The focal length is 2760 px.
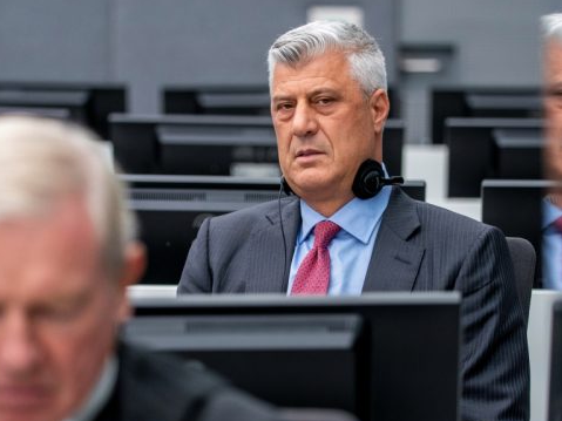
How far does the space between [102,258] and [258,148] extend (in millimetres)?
4675

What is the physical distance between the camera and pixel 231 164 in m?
6.91

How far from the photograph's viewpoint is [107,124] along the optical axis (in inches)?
353

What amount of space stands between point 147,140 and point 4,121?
4.62 m

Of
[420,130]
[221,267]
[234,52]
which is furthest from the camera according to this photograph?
[420,130]

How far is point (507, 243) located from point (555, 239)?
15.6 inches

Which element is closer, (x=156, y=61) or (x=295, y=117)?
(x=295, y=117)

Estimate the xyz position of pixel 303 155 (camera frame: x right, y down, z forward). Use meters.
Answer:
(0.04, -0.09, 4.73)

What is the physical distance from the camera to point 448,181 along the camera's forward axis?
7.25 metres

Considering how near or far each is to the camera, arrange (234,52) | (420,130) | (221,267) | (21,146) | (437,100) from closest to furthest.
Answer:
1. (21,146)
2. (221,267)
3. (437,100)
4. (234,52)
5. (420,130)

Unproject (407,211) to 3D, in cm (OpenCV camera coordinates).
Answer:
(21, 0, 458)

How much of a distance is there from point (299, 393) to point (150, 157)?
164 inches

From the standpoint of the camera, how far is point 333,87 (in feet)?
15.6

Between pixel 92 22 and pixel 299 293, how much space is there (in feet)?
33.4

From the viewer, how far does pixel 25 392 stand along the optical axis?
228cm

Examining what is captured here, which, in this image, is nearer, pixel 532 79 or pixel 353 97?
pixel 353 97

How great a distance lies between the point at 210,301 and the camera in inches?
114

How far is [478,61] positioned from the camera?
755 inches

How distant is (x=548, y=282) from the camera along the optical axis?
5446 millimetres

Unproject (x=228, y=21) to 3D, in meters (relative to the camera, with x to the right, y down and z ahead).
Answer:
(-0.28, -0.99, 14.53)

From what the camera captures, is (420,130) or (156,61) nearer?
(156,61)

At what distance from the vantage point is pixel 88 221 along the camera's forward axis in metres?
2.27

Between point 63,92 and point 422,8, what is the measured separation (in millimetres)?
10508
